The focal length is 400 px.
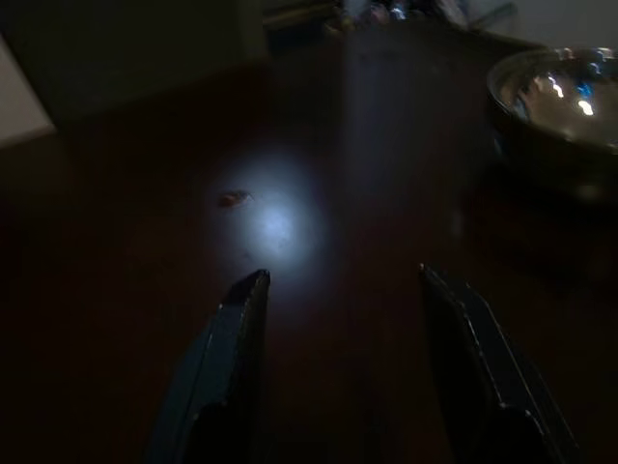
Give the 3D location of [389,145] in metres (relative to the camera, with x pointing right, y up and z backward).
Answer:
(0.072, 0.079, -0.361)

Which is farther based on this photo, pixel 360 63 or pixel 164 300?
pixel 360 63

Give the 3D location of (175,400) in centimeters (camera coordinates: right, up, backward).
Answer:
(-2.3, -2.9, -6.7)

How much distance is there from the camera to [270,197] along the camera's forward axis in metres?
0.311

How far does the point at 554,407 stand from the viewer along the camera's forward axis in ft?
0.210

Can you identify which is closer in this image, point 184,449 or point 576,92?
point 184,449

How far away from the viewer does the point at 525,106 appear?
11.70 inches

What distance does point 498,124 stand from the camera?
0.276 metres

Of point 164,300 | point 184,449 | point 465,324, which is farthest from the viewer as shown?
point 164,300

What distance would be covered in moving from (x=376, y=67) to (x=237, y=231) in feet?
1.302

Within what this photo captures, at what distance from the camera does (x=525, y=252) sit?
0.777ft

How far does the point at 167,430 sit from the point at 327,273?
0.182 metres

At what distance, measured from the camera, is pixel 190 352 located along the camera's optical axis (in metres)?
0.077

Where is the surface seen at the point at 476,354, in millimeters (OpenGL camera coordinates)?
(31, -23, -73)

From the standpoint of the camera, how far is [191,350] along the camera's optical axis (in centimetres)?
7.8

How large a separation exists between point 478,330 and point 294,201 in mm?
236

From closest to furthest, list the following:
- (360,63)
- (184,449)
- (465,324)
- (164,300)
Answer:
(184,449) → (465,324) → (164,300) → (360,63)

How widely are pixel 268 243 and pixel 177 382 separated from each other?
7.76 inches

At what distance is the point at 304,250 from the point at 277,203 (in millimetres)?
62

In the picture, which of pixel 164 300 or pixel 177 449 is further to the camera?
pixel 164 300

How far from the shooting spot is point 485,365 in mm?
71

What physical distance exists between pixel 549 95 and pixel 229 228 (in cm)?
26.6

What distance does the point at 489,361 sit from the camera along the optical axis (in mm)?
71
